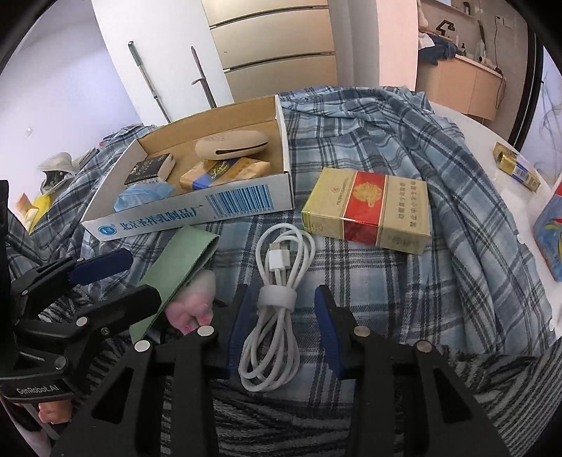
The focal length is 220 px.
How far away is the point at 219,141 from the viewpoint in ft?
0.653

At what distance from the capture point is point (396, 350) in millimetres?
65

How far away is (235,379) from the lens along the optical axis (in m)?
0.105

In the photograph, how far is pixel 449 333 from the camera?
9.9 cm

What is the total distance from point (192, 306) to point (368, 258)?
121mm

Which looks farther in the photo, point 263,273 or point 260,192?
point 260,192

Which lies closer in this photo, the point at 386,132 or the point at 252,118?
the point at 386,132

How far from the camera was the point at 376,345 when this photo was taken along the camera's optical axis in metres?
0.067

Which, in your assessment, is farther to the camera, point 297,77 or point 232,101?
point 232,101

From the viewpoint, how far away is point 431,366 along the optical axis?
0.050m

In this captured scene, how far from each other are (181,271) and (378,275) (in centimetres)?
12.9

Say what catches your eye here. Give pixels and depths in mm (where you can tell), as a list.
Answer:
- small gold-blue pack (516, 168)
- gold-red cigarette carton (369, 210): 133 mm
- coiled white cable (277, 309)
- plaid cloth (421, 288): 107 mm

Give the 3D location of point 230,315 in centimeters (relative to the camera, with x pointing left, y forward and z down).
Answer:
(2.2, 9.1, 3.6)

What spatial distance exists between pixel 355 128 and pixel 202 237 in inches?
8.40

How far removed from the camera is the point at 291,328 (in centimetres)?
11.5

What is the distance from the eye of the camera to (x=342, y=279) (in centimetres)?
13.9

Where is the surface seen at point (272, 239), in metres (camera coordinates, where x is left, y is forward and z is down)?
(0.006, 0.166, 0.004)

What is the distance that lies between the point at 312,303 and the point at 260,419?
0.078 metres
